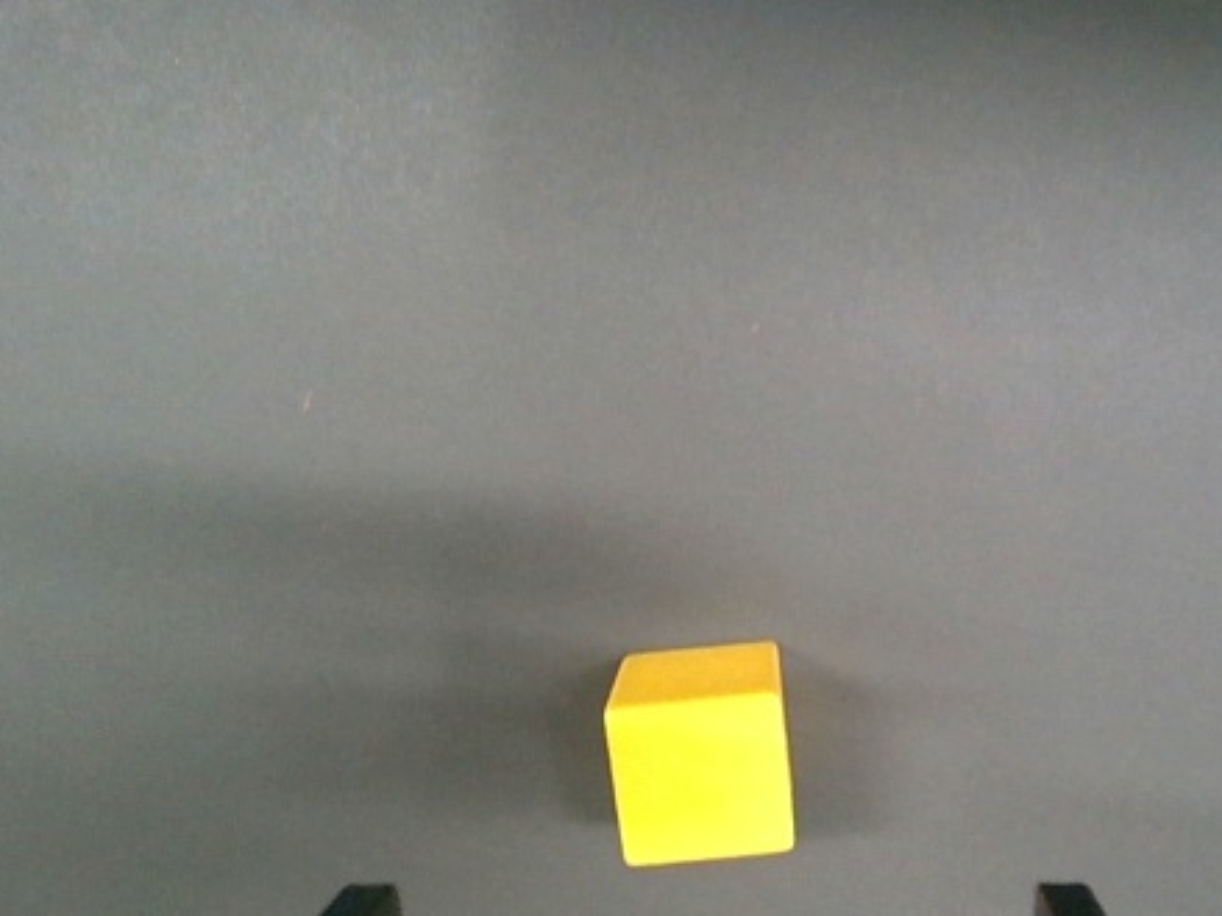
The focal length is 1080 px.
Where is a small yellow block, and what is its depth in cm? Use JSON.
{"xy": [700, 750], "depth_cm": 30.5}
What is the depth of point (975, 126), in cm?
32.0
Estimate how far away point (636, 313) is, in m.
0.33
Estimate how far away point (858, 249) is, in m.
0.33
